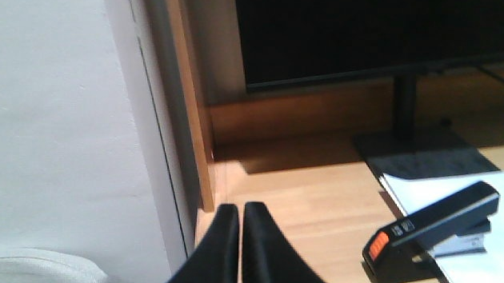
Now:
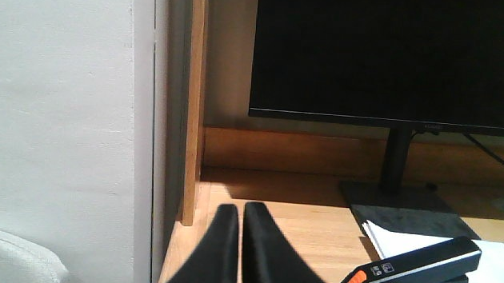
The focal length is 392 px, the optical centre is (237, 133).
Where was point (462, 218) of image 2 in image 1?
[480, 152]
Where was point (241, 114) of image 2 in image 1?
[241, 89]
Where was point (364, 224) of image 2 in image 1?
[381, 178]
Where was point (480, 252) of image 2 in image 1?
[498, 195]
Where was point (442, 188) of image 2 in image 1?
[457, 122]
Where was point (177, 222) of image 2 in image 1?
[199, 210]
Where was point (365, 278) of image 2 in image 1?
[387, 240]
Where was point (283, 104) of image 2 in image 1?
[279, 75]
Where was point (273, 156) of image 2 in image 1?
[281, 123]
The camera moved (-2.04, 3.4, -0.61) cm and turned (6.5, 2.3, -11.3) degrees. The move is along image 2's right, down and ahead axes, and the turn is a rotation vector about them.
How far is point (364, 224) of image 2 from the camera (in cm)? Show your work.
Same point in image 1: (381, 178)
Lens distortion: small
Without the rotation = (381, 178) rotated by (-6.5, -2.3, 11.3) degrees = (351, 249)
Disparity in y = 249 - 224 = 25 px
Pixels from centre = 249 - 133 = 116 px
Depth = (focal length * move down - pixels from centre * move ahead) / disparity = (392 * 3.4 - 116 * (-0.61)) / 25 = (1332.8 - (-70.76)) / 25 = 1403.56 / 25 = 56.1 cm
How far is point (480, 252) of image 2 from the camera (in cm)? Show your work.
Same point in image 1: (498, 195)
Lens distortion: small
Without the rotation = (498, 195) rotated by (-6.5, -2.3, 11.3) degrees = (462, 289)
Disparity in y = 289 - 252 = 37 px
Pixels from centre = 289 - 133 = 156 px
Depth = (focal length * move down - pixels from centre * move ahead) / disparity = (392 * 3.4 - 156 * (-0.61)) / 37 = (1332.8 - (-95.16)) / 37 = 1427.96 / 37 = 38.6 cm
